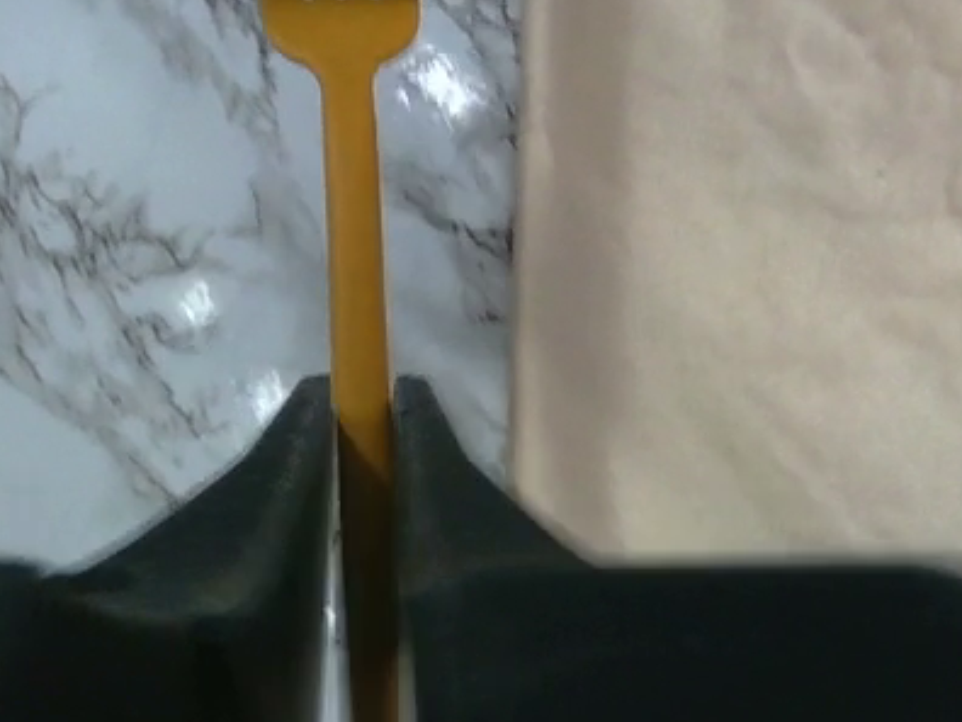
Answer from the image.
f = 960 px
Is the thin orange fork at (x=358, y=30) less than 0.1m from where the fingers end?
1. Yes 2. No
1
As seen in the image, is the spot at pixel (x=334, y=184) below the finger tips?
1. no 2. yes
1
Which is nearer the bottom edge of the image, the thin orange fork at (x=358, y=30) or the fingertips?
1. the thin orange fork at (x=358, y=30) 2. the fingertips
2
